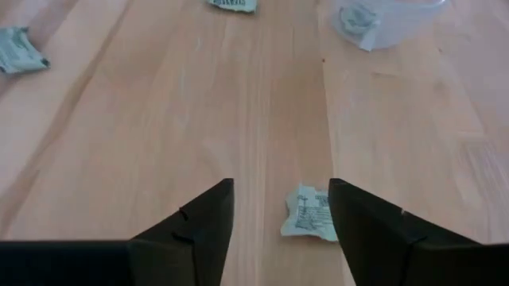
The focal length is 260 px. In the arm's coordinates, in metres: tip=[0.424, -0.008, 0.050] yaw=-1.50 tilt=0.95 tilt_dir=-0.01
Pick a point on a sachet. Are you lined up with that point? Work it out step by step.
Sachet: pixel (312, 214)
Going straight down, the gripper lands at: (264, 224)
Offset right in the picture: about 0.028 m
Offset up in the picture: about 0.005 m
Picture right, in the arm's axes = (cos(yaw), sin(yaw)) = (cos(-1.50), sin(-1.50)) = (0.071, -0.997)
Picture up, in the arm's axes = (-sin(yaw), cos(yaw)) = (0.997, 0.071)
Move = offset right * picture right + offset up * picture up = 0.028 * (0.071, -0.997) + 0.005 * (0.997, 0.071) = (0.007, -0.028) m
New position = tip + move = (0.424, -0.008) + (0.007, -0.028) = (0.431, -0.036) m
Distance to move = sqrt(0.007^2 + (-0.028)^2) = 0.029 m
Lined up (within 0.02 m)? 0.029 >= 0.02, so no
